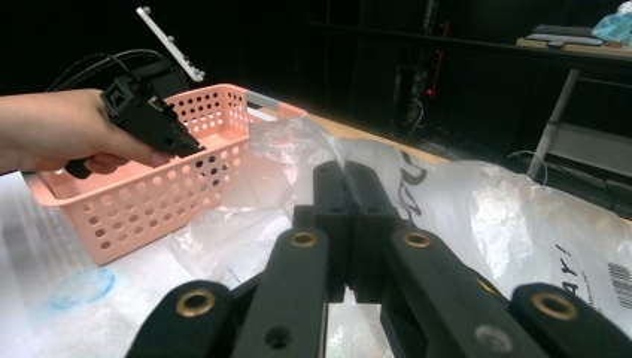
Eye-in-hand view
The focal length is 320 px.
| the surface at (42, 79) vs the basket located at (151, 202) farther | surface at (42, 79) |
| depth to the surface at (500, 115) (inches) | 62 |
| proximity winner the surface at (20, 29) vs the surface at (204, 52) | surface at (20, 29) |
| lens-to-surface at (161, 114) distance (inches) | 12 |
